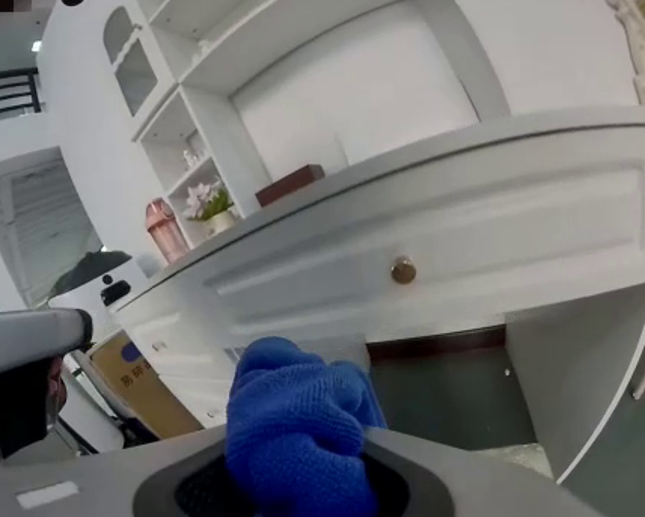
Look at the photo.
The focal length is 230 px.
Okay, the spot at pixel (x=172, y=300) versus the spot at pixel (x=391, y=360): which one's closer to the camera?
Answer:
The spot at pixel (x=172, y=300).
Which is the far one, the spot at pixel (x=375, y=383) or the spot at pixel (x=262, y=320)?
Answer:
The spot at pixel (x=375, y=383).
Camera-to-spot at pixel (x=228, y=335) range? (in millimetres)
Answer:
About 310 millimeters.
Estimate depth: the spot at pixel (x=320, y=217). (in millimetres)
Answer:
About 205 millimeters.
